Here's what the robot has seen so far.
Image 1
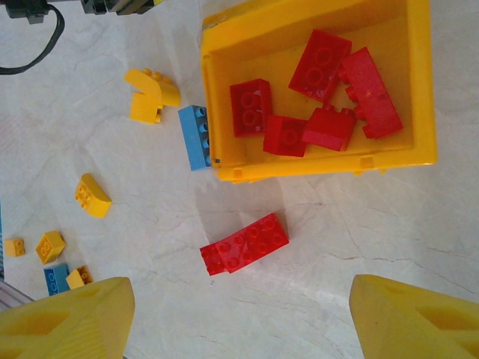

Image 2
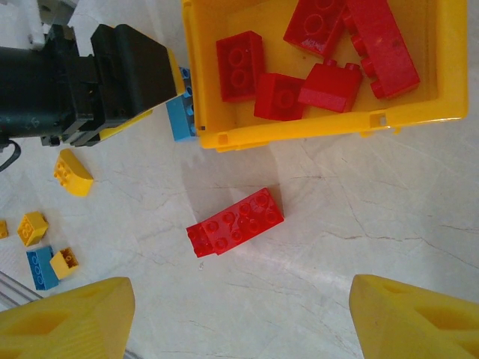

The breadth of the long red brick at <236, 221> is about 0.031 meters.
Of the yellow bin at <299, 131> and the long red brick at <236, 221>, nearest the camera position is the yellow bin.
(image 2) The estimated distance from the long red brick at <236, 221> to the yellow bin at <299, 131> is 0.109 meters.
